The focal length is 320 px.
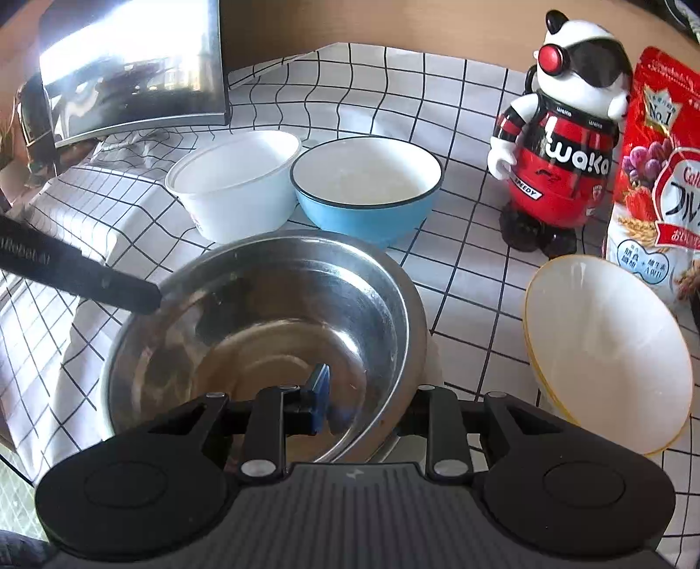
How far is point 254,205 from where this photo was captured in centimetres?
28.1

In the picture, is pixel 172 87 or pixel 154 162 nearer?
pixel 172 87

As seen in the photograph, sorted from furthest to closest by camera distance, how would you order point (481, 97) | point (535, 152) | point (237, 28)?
point (237, 28) > point (481, 97) > point (535, 152)

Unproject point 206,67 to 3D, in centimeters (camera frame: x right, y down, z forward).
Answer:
(-17.9, -27.6, 29.6)

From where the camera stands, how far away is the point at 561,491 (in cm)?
4.3

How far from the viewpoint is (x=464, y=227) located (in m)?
0.331

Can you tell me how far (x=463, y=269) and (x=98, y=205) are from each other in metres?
0.481

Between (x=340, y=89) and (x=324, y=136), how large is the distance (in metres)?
0.070

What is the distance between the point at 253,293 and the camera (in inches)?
7.44

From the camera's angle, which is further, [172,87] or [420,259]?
[172,87]

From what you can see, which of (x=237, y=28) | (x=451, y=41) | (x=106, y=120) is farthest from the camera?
(x=106, y=120)

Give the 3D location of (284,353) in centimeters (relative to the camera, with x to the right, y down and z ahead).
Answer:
(-3.9, 3.3, 18.0)

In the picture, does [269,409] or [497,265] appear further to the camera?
[497,265]

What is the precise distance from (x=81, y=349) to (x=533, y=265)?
46.4 centimetres

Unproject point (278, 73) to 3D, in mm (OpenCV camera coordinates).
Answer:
(-104, -303, 366)

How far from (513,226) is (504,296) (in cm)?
8.7

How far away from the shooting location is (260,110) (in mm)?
399

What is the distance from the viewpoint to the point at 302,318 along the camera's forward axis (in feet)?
0.616

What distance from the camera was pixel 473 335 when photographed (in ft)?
0.805

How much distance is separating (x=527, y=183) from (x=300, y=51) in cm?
33.8

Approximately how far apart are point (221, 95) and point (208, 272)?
0.275m

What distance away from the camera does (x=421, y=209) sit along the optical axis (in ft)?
0.850

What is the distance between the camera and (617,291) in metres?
0.193
